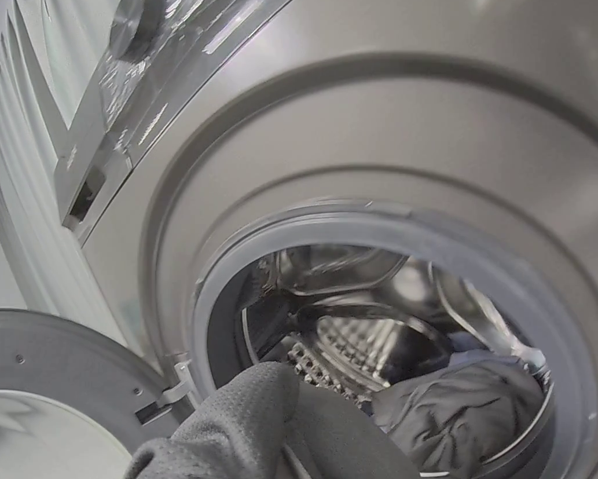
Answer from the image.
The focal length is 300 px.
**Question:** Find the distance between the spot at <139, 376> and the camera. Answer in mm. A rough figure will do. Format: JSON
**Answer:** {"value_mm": 263}

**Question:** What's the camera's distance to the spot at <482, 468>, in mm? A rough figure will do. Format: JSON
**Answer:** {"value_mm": 216}

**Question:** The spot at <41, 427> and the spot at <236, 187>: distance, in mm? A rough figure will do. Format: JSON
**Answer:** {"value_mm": 314}

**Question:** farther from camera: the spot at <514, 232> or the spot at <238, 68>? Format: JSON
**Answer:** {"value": "spot at <238, 68>"}

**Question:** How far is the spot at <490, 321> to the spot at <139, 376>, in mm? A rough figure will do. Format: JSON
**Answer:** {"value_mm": 459}

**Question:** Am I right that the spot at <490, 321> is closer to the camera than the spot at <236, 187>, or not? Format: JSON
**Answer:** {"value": false}

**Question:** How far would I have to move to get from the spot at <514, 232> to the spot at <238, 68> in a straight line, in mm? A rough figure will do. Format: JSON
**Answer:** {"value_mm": 163}

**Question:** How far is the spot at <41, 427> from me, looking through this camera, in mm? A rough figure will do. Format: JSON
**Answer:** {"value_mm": 200}

